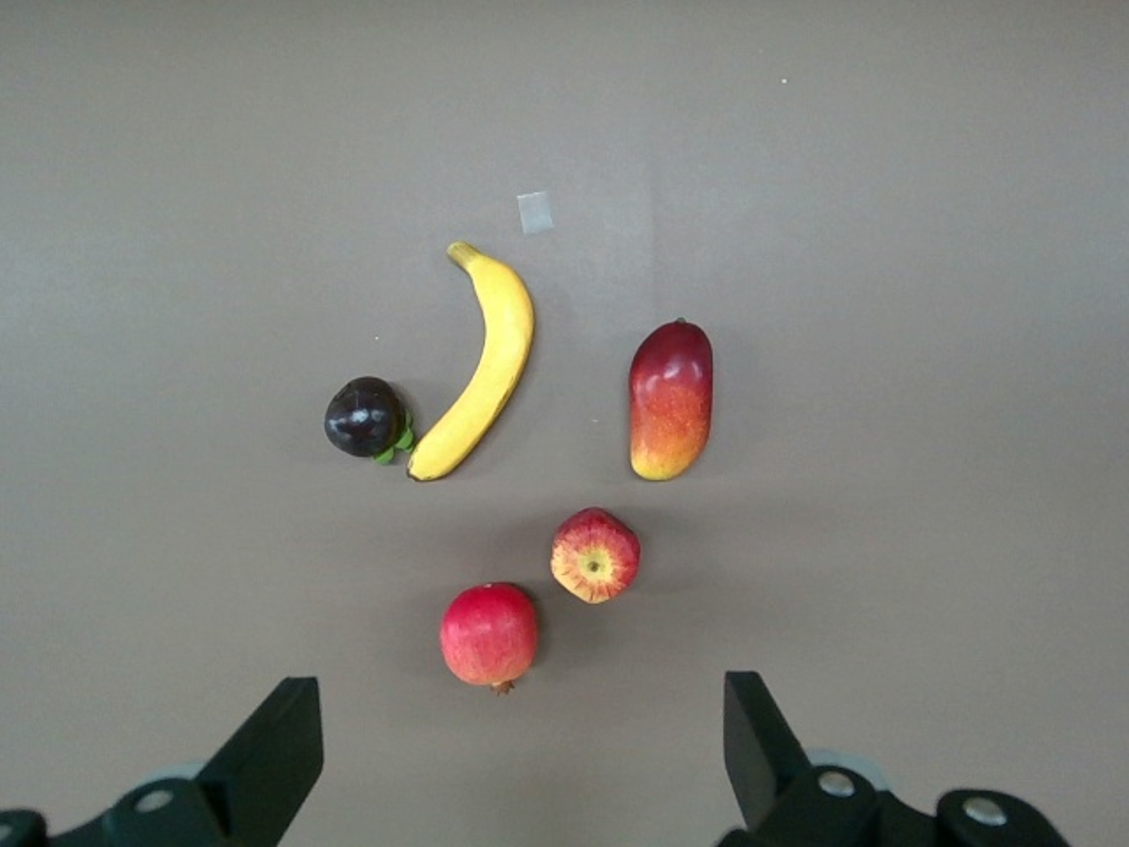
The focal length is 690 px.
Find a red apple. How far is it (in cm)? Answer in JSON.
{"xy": [593, 560], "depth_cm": 51.4}
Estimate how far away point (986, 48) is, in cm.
51.1
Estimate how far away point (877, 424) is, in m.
0.550
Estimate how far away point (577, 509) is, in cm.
57.0
